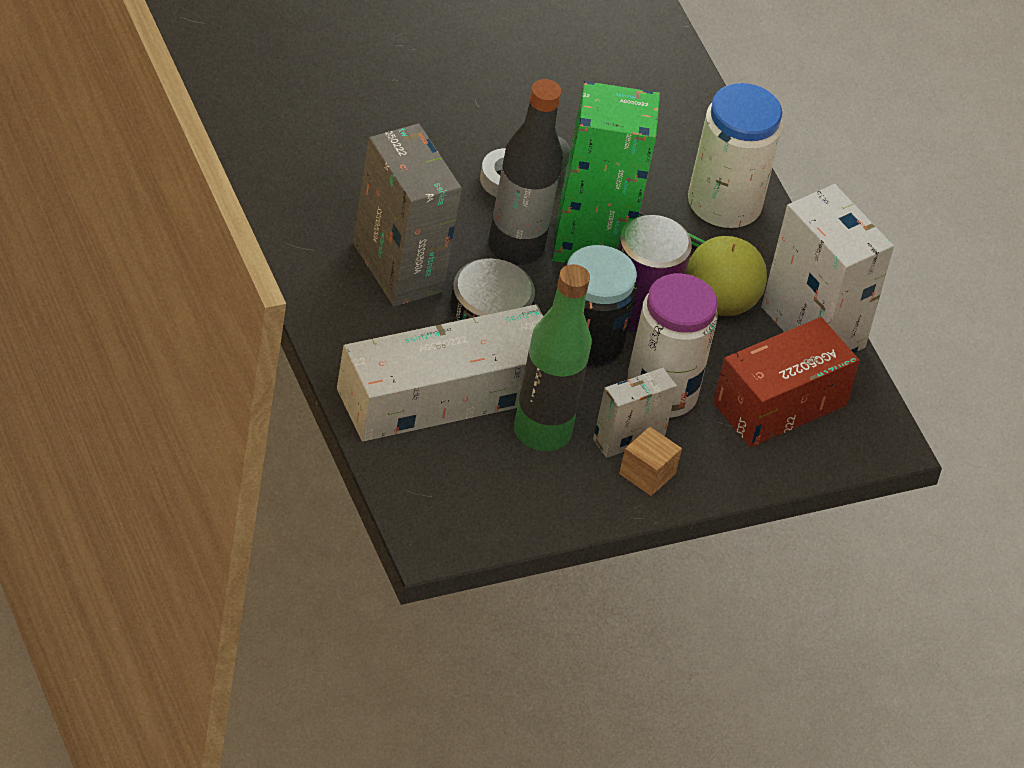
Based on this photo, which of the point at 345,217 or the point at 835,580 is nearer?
the point at 345,217

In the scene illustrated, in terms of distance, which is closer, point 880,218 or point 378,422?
point 378,422

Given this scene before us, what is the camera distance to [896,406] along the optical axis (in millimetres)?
4828

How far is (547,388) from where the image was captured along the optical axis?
465.4cm

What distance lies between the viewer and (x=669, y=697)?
210.95 inches

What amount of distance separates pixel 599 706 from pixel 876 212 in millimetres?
904

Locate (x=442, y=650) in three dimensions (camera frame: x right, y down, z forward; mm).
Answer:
(-80, 306, 5360)

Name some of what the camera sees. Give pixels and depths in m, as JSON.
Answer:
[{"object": "can", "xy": [490, 289], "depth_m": 4.814}, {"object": "cube", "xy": [650, 461], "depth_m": 4.679}]

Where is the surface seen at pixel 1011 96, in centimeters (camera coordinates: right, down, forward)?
(65.3, -37.6, 609.3)

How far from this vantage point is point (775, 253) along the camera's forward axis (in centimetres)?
483.3

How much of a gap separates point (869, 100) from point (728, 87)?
46.58 inches

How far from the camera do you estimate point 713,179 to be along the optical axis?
4915 mm

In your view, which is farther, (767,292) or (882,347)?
(882,347)

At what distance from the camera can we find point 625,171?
4792mm

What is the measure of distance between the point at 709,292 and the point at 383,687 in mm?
830

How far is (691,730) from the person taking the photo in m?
5.331

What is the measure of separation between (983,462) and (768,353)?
0.967 m

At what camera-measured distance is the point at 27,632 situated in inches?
207.14
